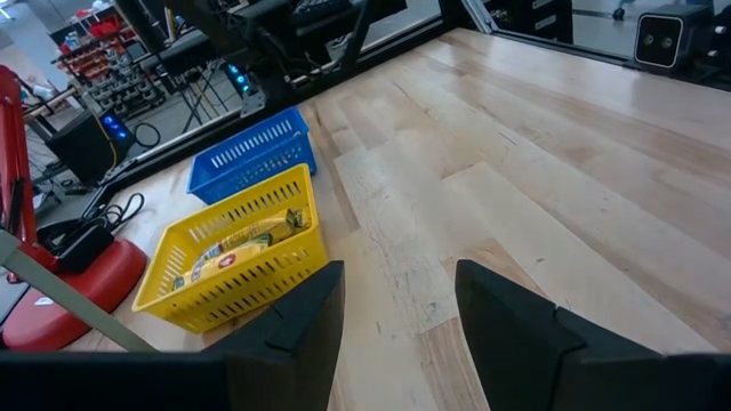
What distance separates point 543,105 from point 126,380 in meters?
0.43

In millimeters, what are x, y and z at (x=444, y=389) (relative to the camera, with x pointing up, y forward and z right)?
(-99, 202, 42)

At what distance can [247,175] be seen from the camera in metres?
0.42

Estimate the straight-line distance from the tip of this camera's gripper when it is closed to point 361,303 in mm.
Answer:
170

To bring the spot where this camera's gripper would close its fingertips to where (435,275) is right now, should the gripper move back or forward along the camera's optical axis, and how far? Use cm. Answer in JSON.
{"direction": "forward", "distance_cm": 15.6}

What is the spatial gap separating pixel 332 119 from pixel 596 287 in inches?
17.52

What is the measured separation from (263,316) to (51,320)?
43.3 centimetres

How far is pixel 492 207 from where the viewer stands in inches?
11.73

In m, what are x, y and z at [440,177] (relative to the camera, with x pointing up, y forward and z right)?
(0.030, 0.355, 0.068)

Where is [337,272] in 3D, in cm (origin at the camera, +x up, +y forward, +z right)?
(-1.6, 9.5, -0.8)

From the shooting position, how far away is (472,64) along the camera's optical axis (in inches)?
21.20

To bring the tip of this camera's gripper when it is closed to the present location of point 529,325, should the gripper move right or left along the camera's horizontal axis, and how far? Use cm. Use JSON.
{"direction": "right", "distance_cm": 1.9}

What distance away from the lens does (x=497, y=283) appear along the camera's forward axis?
88 millimetres

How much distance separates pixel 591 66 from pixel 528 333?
0.45 meters

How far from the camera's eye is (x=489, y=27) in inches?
24.25

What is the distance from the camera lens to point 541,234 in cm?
25.9

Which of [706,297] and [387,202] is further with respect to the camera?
[387,202]

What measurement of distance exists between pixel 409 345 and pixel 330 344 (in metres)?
0.16

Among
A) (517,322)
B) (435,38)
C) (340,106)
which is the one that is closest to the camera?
(517,322)

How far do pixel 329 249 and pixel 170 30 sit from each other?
101.5 centimetres

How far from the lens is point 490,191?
314mm

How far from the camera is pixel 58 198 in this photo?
11.667 ft

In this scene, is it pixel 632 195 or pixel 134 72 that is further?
pixel 134 72

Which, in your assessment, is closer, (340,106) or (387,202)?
(387,202)

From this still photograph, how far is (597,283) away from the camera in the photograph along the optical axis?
21.7 centimetres

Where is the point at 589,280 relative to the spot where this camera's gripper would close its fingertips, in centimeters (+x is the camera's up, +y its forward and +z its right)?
(-2.4, 11.0, 12.2)

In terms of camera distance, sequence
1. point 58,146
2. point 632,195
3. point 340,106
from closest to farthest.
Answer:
point 632,195, point 340,106, point 58,146
